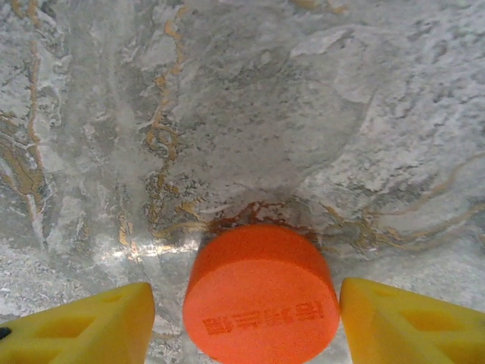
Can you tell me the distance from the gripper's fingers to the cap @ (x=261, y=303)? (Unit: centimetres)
0.6 centimetres.

